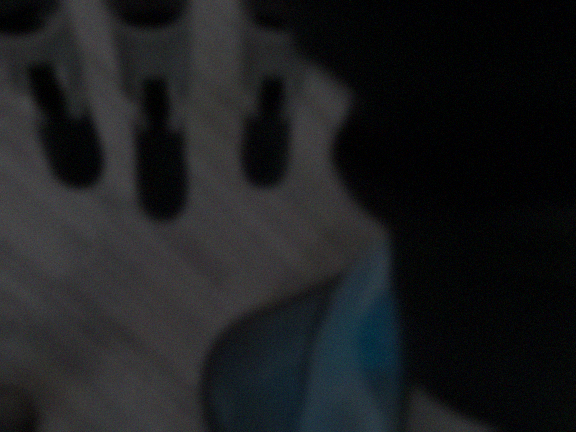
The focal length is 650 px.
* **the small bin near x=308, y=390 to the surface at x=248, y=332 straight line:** 18 cm.
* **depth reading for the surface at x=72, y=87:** 14 cm.
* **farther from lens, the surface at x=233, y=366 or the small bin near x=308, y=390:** The surface at x=233, y=366.
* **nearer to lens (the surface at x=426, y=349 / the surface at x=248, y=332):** The surface at x=426, y=349.
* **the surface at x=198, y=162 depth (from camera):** 65 cm.
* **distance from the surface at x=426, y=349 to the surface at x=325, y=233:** 64 cm.
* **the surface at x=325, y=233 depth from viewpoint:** 71 cm.
